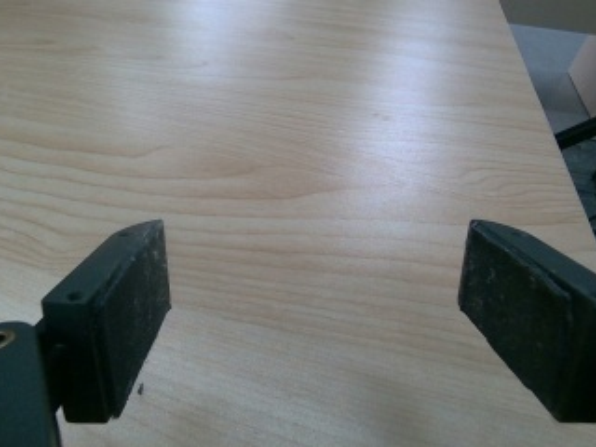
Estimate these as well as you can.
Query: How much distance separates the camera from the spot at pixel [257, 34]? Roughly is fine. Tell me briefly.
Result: Depth: 12 inches.
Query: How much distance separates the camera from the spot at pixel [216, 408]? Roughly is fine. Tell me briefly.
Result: Depth: 5 inches.
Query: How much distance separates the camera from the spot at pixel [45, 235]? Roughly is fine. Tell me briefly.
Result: Depth: 6 inches.
